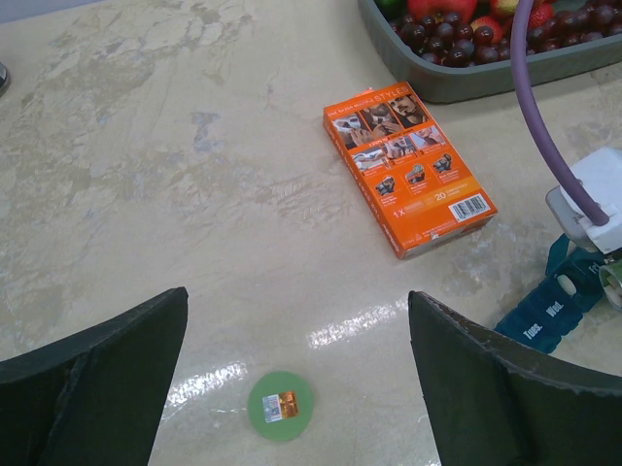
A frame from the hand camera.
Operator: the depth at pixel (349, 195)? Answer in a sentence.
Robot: The estimated depth of pixel (349, 195) from the camera is 37.8cm.
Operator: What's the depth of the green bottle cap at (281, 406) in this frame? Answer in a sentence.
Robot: The distance between the lens and the green bottle cap at (281, 406) is 28.4cm.
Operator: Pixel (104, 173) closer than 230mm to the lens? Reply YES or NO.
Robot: NO
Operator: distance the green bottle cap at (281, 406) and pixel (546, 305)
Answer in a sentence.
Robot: The Euclidean distance from the green bottle cap at (281, 406) to pixel (546, 305) measures 22.8cm.
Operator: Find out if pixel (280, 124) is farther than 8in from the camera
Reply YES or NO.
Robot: YES
